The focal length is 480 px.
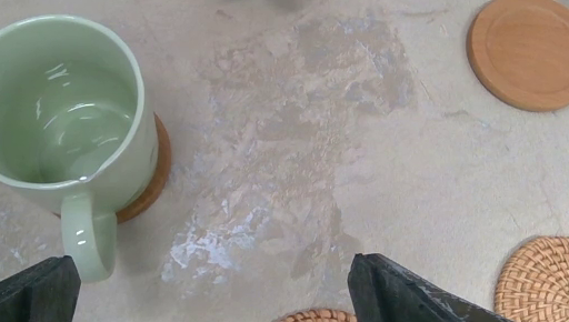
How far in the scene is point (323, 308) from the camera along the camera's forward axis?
288 mm

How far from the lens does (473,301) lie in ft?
0.987

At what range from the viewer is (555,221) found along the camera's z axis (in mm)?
323

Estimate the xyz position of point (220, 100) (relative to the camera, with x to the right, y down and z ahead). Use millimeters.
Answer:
(-44, -41, 322)

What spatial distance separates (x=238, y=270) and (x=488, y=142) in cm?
18.8

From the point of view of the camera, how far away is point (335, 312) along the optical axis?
0.939ft

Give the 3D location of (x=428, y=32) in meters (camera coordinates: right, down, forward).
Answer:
(0.101, -0.091, 0.356)

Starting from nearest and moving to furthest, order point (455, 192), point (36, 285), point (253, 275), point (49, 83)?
1. point (36, 285)
2. point (49, 83)
3. point (253, 275)
4. point (455, 192)

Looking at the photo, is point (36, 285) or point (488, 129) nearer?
point (36, 285)

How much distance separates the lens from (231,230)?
0.971 ft

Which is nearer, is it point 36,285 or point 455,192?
point 36,285

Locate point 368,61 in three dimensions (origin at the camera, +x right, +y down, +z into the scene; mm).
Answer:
(57, -69, 344)

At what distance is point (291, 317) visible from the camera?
0.927ft

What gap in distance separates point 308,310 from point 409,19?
0.218 m

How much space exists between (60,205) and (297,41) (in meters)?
0.199

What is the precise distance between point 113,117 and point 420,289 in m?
0.246

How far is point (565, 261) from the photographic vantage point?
0.312 m

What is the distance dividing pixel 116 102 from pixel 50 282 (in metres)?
0.196

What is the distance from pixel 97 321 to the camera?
0.269 meters

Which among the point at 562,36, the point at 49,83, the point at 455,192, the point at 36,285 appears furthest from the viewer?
the point at 562,36

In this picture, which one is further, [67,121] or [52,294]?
[67,121]

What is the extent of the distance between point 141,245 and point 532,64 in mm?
293

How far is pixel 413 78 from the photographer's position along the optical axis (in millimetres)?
344
